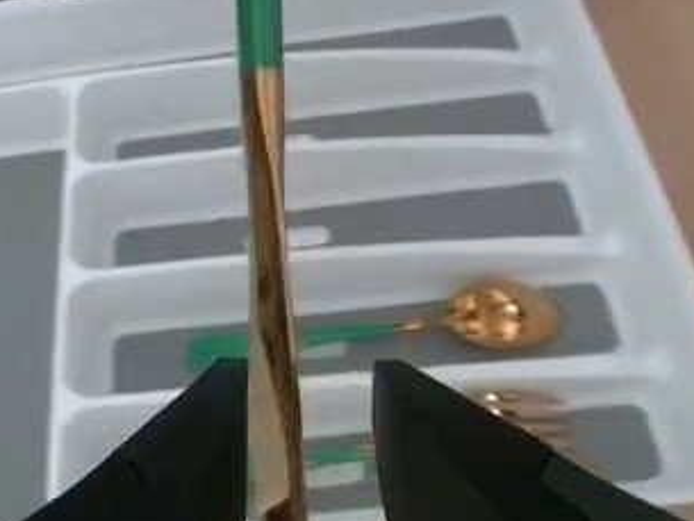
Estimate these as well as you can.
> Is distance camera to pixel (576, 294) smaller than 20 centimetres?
No
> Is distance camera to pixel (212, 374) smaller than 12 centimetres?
Yes
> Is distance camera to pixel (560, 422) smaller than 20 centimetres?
No
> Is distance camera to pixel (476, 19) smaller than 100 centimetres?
Yes
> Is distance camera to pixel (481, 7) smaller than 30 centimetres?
No
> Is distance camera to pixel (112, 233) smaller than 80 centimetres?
Yes
